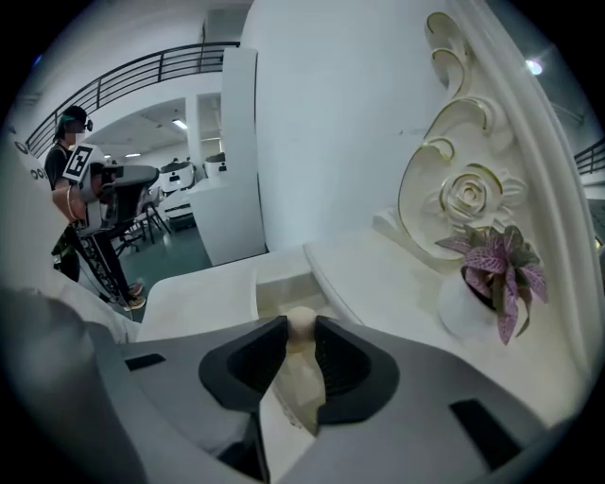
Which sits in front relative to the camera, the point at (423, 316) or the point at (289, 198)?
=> point at (423, 316)
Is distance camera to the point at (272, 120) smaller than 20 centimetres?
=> No.
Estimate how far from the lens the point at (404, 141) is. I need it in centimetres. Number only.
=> 16.0
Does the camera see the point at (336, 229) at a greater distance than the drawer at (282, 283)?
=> Yes.
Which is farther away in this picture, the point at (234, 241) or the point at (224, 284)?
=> point at (234, 241)
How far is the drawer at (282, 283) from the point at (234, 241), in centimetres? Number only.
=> 124.7
